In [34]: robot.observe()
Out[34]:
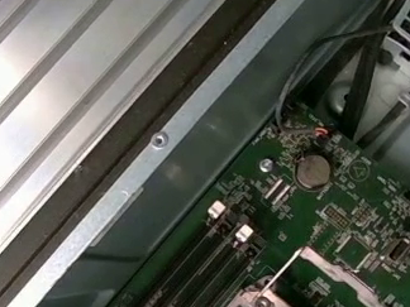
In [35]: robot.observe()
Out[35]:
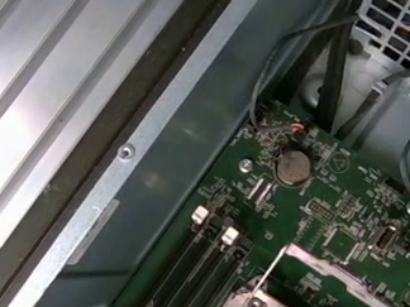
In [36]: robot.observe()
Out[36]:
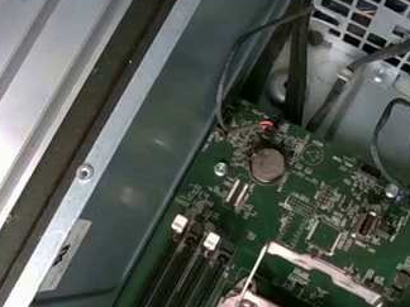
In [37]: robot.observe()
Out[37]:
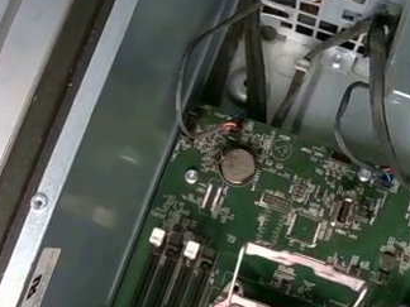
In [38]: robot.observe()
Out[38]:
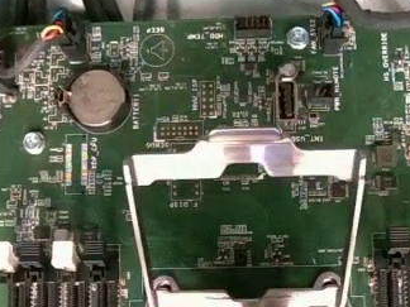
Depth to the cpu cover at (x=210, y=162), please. 127 millimeters
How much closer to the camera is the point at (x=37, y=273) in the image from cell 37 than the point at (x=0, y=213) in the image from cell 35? 147 millimeters
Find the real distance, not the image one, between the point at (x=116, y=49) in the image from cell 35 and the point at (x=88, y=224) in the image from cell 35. 213 millimeters
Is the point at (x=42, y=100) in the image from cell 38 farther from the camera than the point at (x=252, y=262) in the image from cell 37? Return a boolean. false
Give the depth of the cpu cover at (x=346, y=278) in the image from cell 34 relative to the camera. 281 millimeters
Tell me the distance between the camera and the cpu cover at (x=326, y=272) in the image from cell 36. 280 millimeters
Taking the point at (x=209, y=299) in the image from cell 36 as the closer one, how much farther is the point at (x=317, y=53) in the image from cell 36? 45 millimeters
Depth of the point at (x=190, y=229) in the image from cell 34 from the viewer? 293 millimeters
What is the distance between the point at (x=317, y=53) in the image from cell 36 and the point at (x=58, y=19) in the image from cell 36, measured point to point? 172 millimeters
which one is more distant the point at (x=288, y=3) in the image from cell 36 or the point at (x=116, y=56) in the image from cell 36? the point at (x=288, y=3) in the image from cell 36
